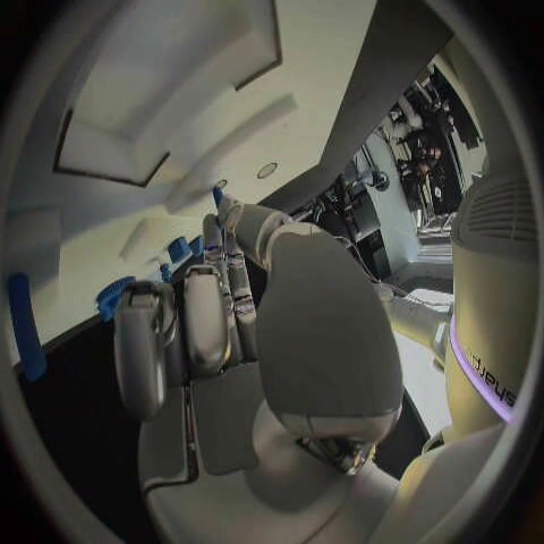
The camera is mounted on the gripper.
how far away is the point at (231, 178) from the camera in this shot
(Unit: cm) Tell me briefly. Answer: The point at (231, 178) lies at roughly 11.7 centimetres from the camera.
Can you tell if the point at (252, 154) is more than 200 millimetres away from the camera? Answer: no
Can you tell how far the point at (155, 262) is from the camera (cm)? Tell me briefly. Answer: From where the picture was taken, the point at (155, 262) is about 17.5 centimetres away.
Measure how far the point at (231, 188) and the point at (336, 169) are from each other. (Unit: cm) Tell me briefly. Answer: From the point at (231, 188) to the point at (336, 169) it is 31.6 centimetres.
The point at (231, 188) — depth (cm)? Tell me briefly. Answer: In camera coordinates, the point at (231, 188) has a depth of 13.5 centimetres.
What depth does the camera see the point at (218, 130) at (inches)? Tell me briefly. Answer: The range from the camera to the point at (218, 130) is 2.7 inches.
